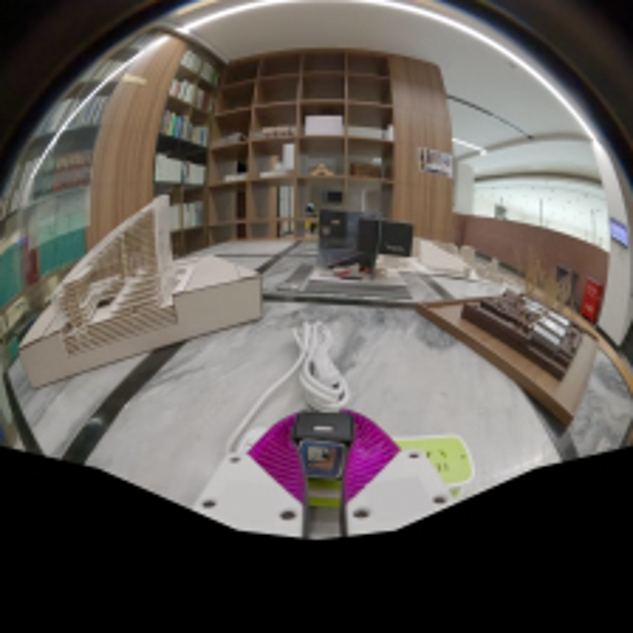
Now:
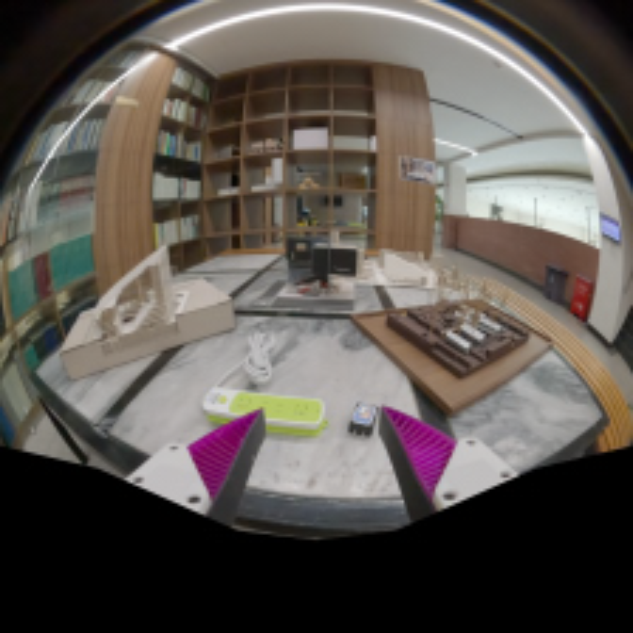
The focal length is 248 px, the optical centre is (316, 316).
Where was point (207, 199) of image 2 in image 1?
[212, 185]
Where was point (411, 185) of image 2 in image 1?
[428, 177]
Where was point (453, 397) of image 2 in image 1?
[563, 402]
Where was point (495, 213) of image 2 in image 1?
[500, 213]
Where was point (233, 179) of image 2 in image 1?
[239, 166]
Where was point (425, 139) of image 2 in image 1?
[442, 132]
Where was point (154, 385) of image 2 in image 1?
[136, 410]
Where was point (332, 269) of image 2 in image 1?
[382, 247]
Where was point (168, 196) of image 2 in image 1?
[170, 179]
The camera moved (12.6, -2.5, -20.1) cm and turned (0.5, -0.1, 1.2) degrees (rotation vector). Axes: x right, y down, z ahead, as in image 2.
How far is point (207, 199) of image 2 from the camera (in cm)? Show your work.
Match in image 1: (212, 185)
Lens distortion: too large to triangulate
Depth: about 276.7 cm
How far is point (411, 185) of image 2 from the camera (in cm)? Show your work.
Match in image 1: (428, 177)
Lens distortion: too large to triangulate
Depth: about 244.4 cm
